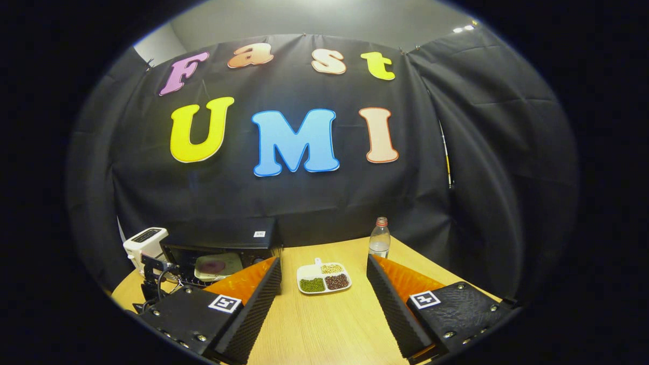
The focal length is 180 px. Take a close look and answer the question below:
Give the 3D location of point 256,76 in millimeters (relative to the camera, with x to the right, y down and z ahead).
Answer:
(-295, -536, 588)

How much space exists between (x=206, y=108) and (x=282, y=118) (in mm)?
350

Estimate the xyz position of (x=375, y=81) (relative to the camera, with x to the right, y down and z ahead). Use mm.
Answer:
(266, -592, 724)

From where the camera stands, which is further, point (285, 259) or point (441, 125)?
point (441, 125)

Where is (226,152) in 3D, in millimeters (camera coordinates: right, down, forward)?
(-378, -134, 588)

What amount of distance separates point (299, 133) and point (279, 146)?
97 mm

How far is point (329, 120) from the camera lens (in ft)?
2.21

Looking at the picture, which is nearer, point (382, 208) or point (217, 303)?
point (217, 303)

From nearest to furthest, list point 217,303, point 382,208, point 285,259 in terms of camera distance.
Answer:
point 217,303 → point 285,259 → point 382,208

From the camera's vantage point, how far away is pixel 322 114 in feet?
2.18

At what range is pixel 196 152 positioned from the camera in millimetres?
549

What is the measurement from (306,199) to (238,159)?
0.32 metres

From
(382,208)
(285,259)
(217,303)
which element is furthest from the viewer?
(382,208)

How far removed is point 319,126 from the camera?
663 mm

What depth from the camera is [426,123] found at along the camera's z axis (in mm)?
769

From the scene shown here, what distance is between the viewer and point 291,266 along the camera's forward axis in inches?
20.97

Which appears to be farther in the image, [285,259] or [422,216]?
[422,216]

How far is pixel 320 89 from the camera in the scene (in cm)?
66.0

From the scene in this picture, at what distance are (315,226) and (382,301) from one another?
61.8 centimetres

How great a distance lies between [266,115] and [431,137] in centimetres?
82.7

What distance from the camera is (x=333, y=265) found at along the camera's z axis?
506mm

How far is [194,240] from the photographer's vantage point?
336 mm

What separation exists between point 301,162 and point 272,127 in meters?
0.20
